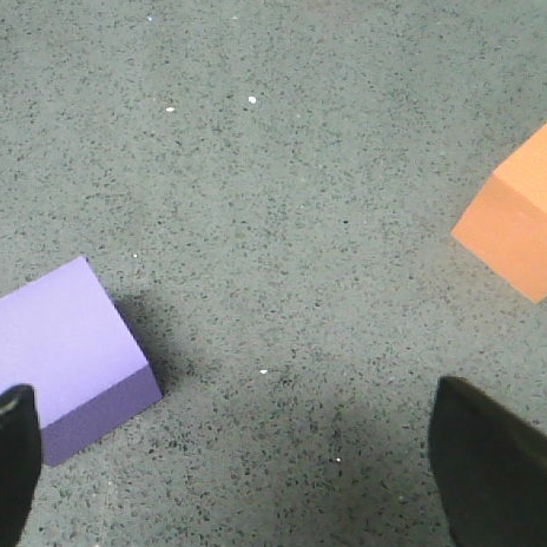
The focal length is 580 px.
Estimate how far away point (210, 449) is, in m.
0.281
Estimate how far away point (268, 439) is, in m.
0.284
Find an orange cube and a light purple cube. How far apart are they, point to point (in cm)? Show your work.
Orange cube: at (541, 217), depth ≈ 27.6 cm
Light purple cube: at (57, 337), depth ≈ 24.2 cm
Gap across the image ≈ 22.5 cm
Depth gap = 27.6 - 24.2 = 3.4 cm
Straight-line distance = √(gap across the image² + depth gap²) = √(22.5² + 3.4²) = 22.8 cm
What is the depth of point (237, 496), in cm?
27.3
